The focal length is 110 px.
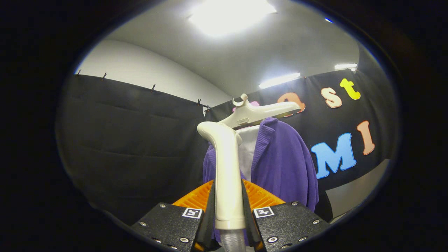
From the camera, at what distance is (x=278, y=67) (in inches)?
82.96

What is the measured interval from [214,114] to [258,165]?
1054 mm

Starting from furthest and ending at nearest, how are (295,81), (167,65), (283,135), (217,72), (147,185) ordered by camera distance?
(217,72) > (167,65) > (295,81) > (147,185) > (283,135)

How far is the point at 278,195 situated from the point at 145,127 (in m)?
0.910

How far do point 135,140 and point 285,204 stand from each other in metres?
0.869

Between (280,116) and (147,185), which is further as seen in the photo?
(147,185)

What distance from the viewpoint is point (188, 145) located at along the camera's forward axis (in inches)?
37.46

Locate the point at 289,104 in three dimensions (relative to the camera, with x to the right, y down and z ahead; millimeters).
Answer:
(201, -96, 327)

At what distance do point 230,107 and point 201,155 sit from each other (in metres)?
0.621

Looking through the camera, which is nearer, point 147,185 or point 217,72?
point 147,185

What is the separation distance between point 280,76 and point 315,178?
297.9 cm

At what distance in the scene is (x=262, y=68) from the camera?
2.219 meters

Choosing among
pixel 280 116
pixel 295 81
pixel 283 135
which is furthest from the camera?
pixel 295 81

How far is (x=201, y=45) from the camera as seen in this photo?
1.559m

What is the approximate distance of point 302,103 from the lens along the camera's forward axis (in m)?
0.790

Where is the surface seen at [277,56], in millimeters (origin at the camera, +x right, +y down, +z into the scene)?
(1058, -1803, 1771)

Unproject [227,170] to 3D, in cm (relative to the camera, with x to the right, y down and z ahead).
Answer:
(0.1, 5.0, 11.9)

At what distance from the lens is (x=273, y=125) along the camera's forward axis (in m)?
0.306

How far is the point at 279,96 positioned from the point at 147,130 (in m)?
1.163

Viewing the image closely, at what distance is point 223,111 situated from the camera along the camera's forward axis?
3.972ft

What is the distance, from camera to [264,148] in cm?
28.5

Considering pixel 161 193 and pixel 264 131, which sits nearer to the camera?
pixel 264 131

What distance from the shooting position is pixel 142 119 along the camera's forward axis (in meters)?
0.703
